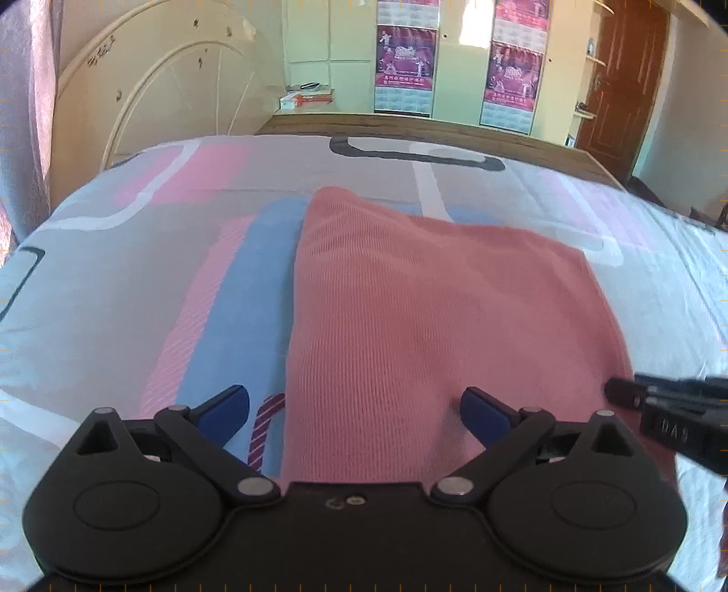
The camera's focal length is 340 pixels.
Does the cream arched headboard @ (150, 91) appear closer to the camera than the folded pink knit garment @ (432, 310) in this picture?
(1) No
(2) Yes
(1) No
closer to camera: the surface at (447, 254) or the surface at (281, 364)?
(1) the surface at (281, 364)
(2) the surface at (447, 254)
(1) the surface at (281, 364)
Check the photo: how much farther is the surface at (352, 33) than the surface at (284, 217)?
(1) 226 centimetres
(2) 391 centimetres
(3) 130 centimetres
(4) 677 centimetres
(3) 130 centimetres
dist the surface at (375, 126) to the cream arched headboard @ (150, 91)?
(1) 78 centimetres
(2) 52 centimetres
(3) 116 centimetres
(3) 116 centimetres
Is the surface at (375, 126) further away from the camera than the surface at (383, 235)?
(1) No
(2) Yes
(2) Yes
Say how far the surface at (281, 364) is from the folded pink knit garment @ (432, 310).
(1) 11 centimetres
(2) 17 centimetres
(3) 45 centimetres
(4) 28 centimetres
(1) 11 centimetres
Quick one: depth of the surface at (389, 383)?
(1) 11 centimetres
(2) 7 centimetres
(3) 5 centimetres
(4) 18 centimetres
(4) 18 centimetres
